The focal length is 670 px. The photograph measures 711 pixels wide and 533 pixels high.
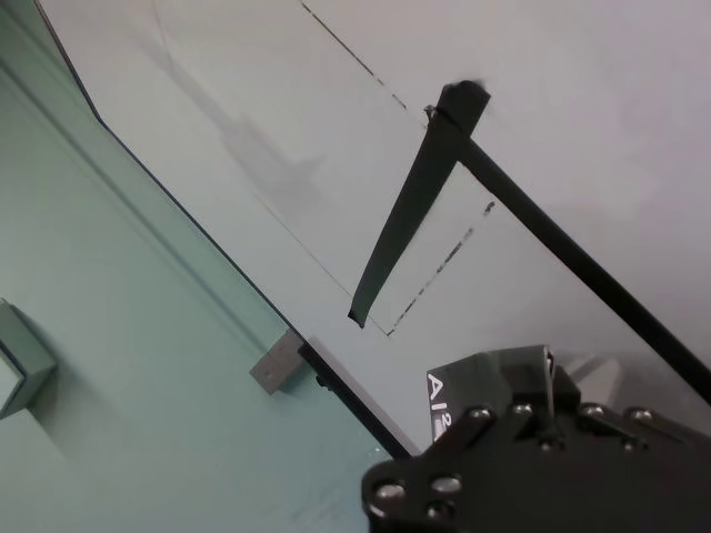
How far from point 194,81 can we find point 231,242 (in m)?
0.358

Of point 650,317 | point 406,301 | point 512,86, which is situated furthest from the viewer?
point 406,301

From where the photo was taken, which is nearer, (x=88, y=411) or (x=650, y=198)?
(x=650, y=198)

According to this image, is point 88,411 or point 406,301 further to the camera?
point 88,411

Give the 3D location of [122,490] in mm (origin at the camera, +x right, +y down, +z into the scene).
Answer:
(-704, 623, 1969)

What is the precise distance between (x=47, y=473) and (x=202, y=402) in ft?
2.202

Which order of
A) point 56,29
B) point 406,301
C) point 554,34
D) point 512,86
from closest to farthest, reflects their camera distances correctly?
point 554,34 < point 512,86 < point 406,301 < point 56,29

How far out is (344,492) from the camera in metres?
1.708

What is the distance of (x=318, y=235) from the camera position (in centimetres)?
46.5

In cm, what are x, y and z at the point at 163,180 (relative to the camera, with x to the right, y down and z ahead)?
(-25.2, -11.9, 84.5)

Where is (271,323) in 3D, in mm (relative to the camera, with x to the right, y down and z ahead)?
(-234, 120, 1675)

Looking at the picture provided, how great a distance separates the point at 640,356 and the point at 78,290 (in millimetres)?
1855

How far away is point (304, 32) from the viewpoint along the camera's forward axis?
26.7 cm

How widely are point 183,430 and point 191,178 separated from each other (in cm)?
130.1

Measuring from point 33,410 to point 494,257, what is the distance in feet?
6.906

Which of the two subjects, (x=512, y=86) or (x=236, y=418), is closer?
(x=512, y=86)

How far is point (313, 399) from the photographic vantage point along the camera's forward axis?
1.677 metres

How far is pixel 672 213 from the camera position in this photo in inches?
7.01

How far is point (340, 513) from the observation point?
1724mm

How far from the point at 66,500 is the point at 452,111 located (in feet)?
7.232

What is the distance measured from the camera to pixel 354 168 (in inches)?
12.79

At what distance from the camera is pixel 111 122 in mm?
838

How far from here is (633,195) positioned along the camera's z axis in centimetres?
18.4
